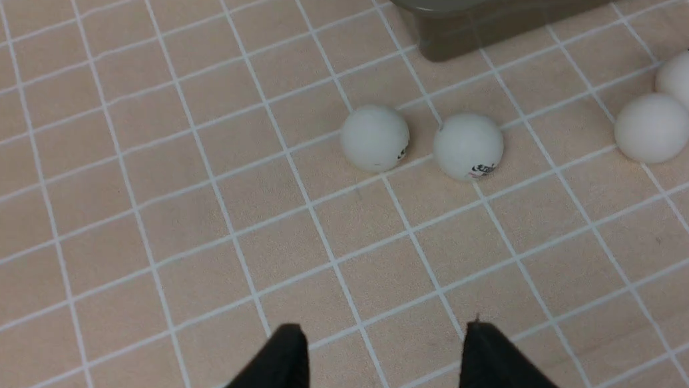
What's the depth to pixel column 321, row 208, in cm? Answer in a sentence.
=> The z-distance from the camera to pixel column 321, row 208 is 35.7 centimetres.
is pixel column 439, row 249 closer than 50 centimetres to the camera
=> yes
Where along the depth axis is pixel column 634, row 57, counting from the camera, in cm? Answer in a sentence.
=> The depth of pixel column 634, row 57 is 38.8 centimetres.
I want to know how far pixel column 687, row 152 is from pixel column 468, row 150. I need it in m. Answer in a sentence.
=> Taking depth into account, pixel column 687, row 152 and pixel column 468, row 150 are 0.141 metres apart.
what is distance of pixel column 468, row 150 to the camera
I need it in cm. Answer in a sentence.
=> The depth of pixel column 468, row 150 is 32.8 centimetres.
